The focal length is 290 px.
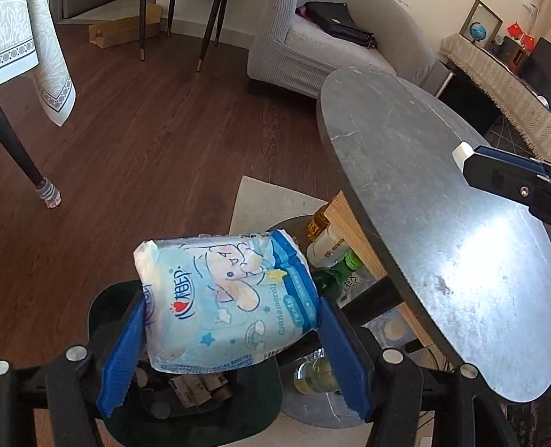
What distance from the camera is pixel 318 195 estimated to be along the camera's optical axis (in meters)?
0.94

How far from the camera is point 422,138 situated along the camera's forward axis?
28.6 cm

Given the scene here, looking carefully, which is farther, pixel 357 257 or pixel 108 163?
pixel 108 163

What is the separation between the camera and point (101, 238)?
0.61m

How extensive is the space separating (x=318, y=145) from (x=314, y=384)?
35.48 inches

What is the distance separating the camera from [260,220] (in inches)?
31.60

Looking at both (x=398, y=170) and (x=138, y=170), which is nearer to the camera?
(x=398, y=170)

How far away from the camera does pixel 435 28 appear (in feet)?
3.99

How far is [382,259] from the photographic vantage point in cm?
17.0

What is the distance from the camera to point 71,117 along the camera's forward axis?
0.79 meters

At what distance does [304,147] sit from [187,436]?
0.98 m

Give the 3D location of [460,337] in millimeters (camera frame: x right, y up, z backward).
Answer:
(123, -72, -149)

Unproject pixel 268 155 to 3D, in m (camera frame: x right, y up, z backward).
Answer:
(-0.021, 0.232, -0.969)

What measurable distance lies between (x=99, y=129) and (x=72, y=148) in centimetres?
12.5

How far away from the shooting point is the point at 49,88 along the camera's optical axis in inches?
13.64

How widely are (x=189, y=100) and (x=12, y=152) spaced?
737 millimetres

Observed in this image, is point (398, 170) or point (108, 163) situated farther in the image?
point (108, 163)

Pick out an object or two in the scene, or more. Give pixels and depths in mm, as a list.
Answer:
- blue tissue pack [227, 301]: 103 mm
- dark green bin [249, 418]: 328 mm
